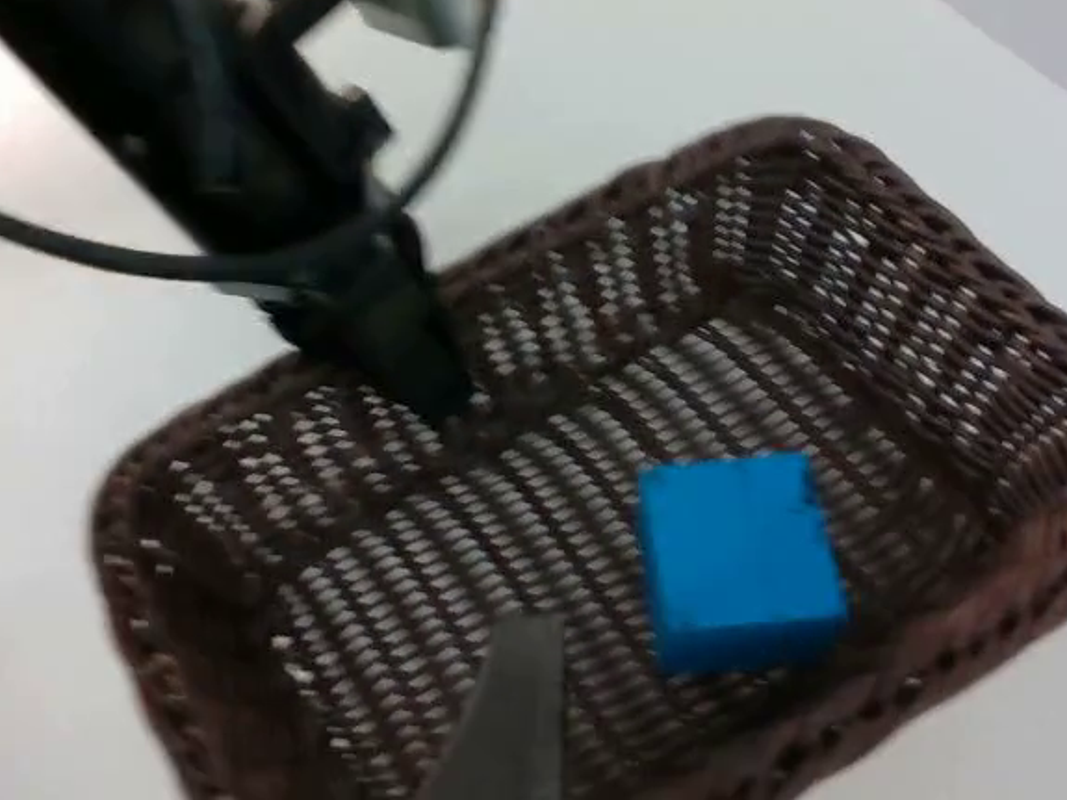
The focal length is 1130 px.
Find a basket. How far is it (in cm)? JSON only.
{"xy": [314, 554], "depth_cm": 48.4}
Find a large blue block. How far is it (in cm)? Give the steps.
Pixel: (743, 578)
Opposite edges: (728, 461), (756, 669)
Span in the image = √((756 − 728)² + (669 − 461)²) = 210 px
True span ≈ 7.9 cm
Depth = focal length × true span ÷ span in the image = 1130 × 7.9 ÷ 210 = 42.5 cm
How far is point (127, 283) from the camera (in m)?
0.599
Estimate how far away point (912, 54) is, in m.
0.702
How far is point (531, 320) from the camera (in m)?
0.482
